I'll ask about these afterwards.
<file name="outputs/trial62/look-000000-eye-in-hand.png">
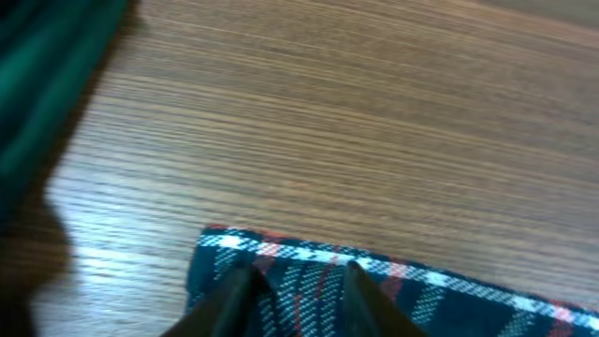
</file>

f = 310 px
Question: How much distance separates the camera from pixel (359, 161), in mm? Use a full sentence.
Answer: The depth of pixel (359, 161) is 127 mm.

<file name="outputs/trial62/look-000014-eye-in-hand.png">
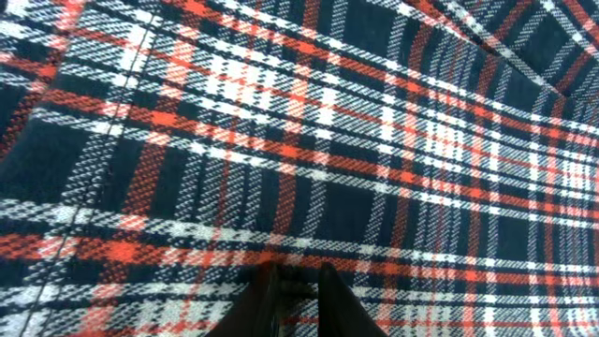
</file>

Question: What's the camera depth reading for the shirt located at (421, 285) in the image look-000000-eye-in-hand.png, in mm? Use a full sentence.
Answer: From the lens, the shirt located at (421, 285) in the image look-000000-eye-in-hand.png is about 107 mm away.

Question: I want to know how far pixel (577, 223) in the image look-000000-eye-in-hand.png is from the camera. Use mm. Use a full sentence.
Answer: The camera sees pixel (577, 223) in the image look-000000-eye-in-hand.png at a depth of 127 mm.

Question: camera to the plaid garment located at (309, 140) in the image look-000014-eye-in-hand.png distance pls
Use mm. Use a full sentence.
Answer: The estimated depth of the plaid garment located at (309, 140) in the image look-000014-eye-in-hand.png from the camera is 37 mm.

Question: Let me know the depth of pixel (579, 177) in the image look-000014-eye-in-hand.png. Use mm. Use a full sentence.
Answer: Judging by eye, pixel (579, 177) in the image look-000014-eye-in-hand.png is 57 mm from the camera.

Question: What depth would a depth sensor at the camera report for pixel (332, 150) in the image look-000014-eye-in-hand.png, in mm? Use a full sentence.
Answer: The estimated depth of pixel (332, 150) in the image look-000014-eye-in-hand.png from the camera is 38 mm.

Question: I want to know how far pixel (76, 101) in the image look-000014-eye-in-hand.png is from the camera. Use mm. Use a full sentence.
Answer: Seen from the camera, pixel (76, 101) in the image look-000014-eye-in-hand.png lies at a depth of 27 mm.

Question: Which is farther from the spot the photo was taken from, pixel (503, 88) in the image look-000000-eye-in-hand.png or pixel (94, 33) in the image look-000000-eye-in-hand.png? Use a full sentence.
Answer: Comparing pixel (94, 33) in the image look-000000-eye-in-hand.png and pixel (503, 88) in the image look-000000-eye-in-hand.png, the more distant object is pixel (503, 88) in the image look-000000-eye-in-hand.png.

